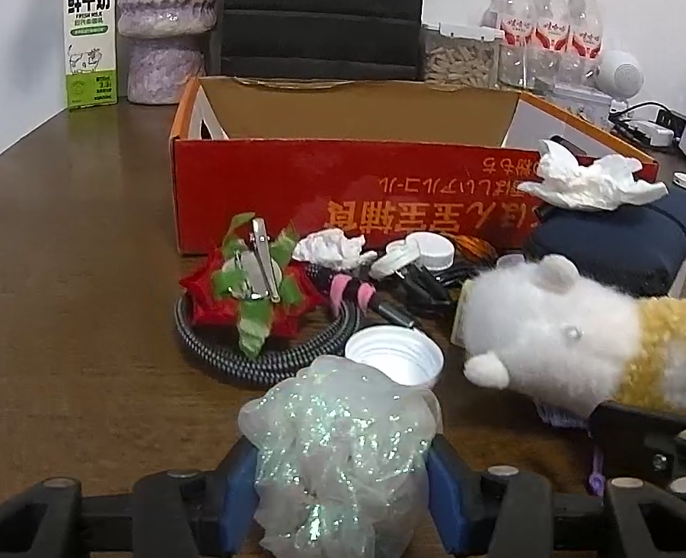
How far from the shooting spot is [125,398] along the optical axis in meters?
0.227

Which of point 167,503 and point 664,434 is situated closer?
point 167,503

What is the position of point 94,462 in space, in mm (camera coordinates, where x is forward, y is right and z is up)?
(193, -94, -68)

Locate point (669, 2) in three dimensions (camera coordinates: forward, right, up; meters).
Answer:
(0.784, 0.563, 0.487)

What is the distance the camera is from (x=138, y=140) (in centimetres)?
56.3

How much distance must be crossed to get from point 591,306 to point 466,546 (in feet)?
0.393

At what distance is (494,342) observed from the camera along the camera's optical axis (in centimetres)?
19.5

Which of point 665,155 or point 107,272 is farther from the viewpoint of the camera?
point 665,155

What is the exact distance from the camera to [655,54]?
0.831m

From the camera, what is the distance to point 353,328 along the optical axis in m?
0.261

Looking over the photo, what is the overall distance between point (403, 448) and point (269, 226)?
0.218 m

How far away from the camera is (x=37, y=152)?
0.525m

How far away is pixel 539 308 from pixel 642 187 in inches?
4.08

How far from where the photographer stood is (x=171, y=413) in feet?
0.727

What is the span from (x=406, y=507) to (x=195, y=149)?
23.2 cm

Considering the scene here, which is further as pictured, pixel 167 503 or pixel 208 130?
pixel 208 130

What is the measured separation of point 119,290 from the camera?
11.86 inches
